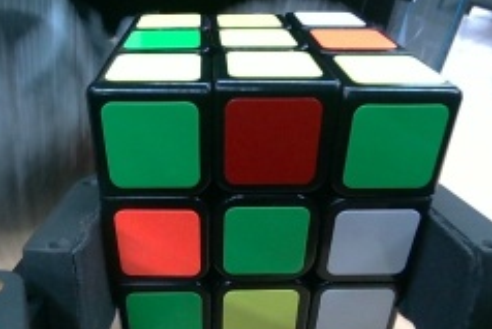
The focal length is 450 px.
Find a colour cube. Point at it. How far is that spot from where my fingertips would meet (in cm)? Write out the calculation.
Where the fingertips would meet: at (251, 199), depth ≈ 11.2 cm
Colour cube: at (273, 118), depth ≈ 7.0 cm
Ahead = object depth - fingertip depth = 7.0 - 11.2 = -4.2 cm
Right of the fingertips ≈ 0.0 cm
Down from the fingertips ≈ -1.5 cm
Distance = √(ahead² + right² + down²) = √((-4.2)² + 0.0² + (-1.5)²) = 4.5 cm
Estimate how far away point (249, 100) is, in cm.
6.8
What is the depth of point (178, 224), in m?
0.079
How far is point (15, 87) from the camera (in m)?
0.121
